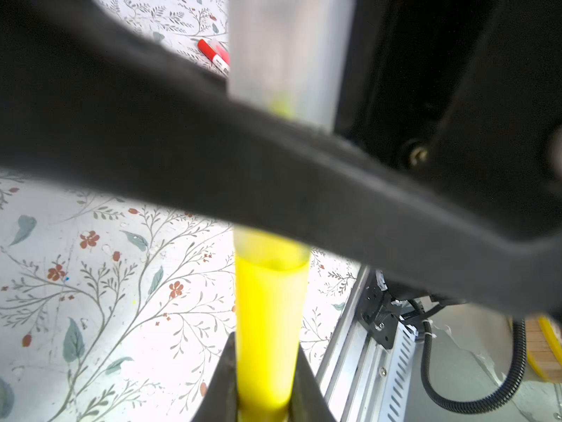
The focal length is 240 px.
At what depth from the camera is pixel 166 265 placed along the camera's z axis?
0.250 meters

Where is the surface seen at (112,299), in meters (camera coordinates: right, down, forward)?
(-0.159, 0.078, 0.212)

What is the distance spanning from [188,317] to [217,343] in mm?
40

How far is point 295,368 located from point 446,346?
0.501 metres

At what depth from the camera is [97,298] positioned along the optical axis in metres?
0.206

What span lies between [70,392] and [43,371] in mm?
26

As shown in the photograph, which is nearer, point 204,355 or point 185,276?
point 204,355

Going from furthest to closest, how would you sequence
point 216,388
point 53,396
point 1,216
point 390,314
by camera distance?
point 390,314 > point 1,216 > point 53,396 > point 216,388

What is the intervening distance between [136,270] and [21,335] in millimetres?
89

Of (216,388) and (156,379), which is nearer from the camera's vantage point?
(216,388)

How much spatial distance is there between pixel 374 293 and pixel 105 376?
35.7 centimetres

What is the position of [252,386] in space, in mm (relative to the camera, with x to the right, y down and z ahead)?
(-8, 43, 62)

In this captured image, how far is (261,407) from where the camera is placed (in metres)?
0.064

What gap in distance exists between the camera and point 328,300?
348mm

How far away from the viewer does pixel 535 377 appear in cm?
55.7

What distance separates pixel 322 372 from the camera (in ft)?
0.975

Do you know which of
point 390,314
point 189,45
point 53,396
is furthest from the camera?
point 189,45

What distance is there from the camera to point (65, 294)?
0.196 meters

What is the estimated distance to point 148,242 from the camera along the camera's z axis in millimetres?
249

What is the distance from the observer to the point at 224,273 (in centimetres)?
28.1

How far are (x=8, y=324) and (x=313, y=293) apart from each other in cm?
31.0

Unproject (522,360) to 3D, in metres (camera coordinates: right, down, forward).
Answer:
(0.234, 0.135, 0.248)

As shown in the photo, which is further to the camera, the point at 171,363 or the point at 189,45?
the point at 189,45
